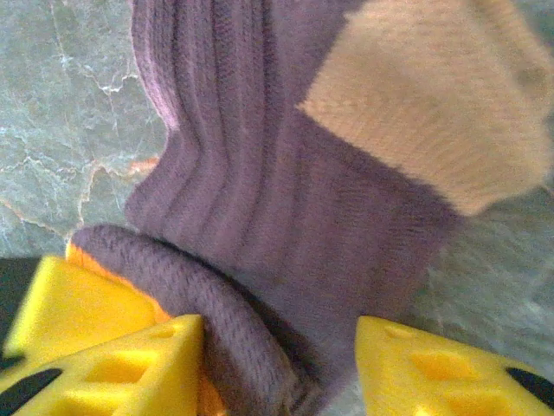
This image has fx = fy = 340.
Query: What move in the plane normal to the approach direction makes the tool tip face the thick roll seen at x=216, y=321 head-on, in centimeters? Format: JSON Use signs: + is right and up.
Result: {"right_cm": -1.8, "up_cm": 0.5}
